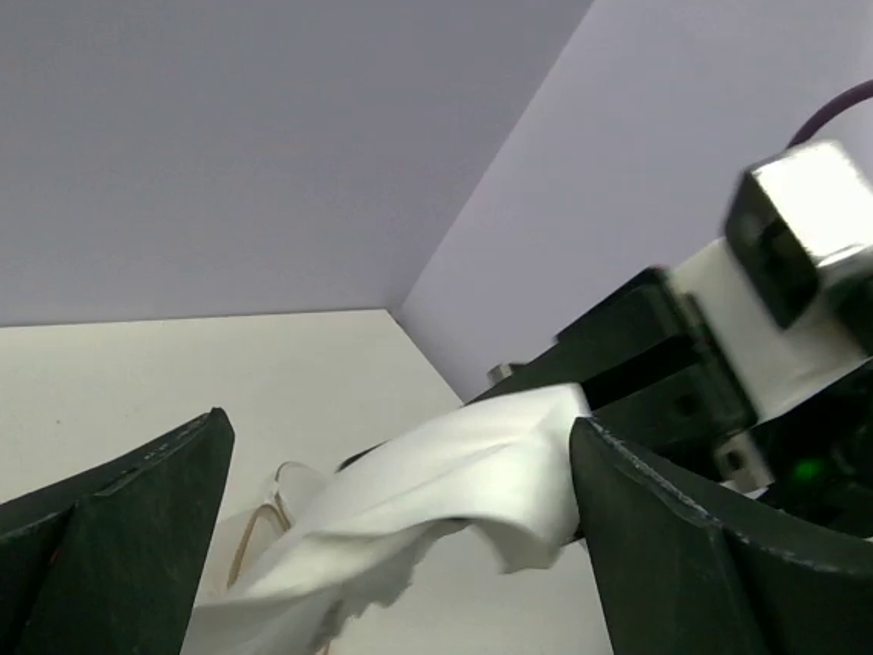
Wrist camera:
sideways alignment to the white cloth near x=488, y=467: right 2.3 cm
